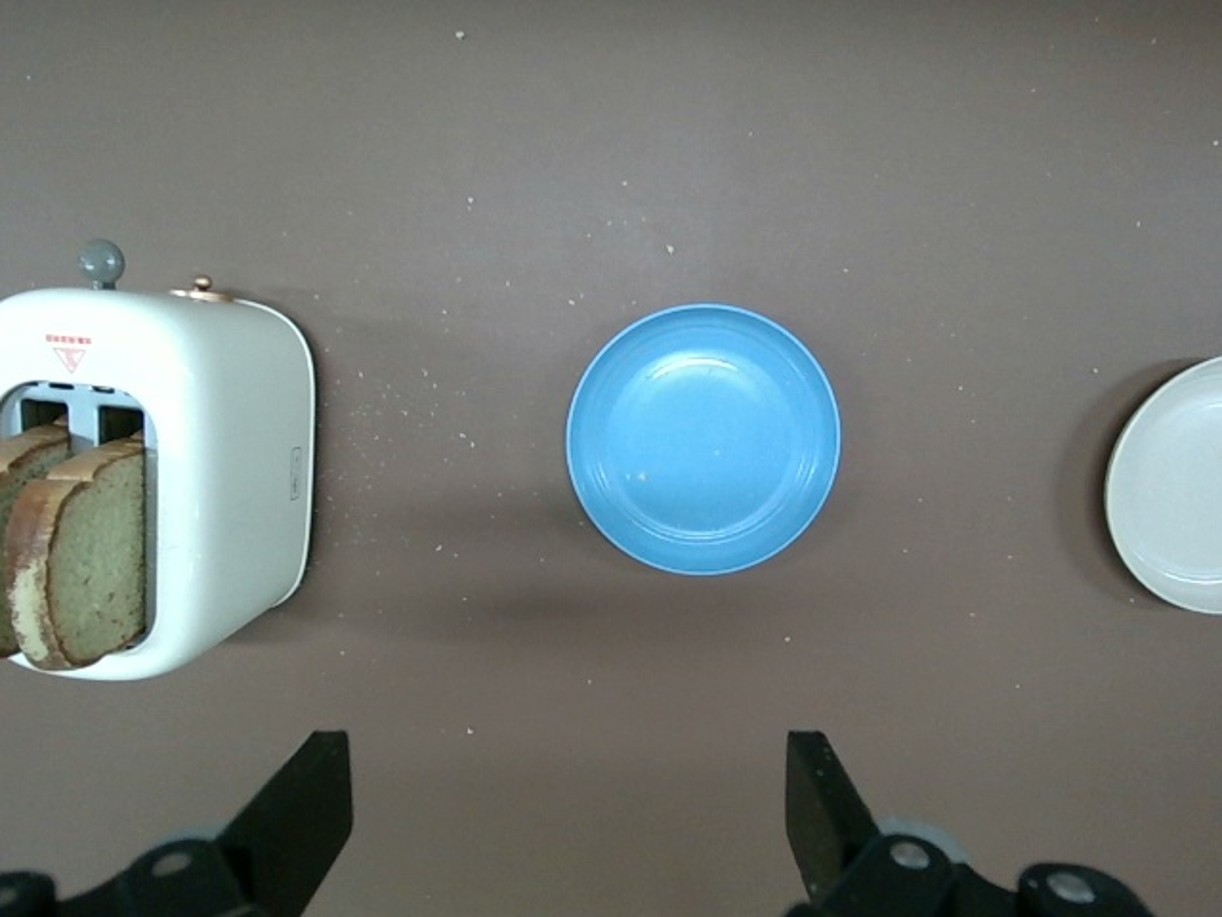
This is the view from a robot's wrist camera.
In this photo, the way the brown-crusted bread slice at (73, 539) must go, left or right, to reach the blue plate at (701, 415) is right.
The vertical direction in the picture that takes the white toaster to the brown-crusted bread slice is down.
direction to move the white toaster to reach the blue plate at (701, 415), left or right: right
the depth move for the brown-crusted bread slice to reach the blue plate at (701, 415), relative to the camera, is farther
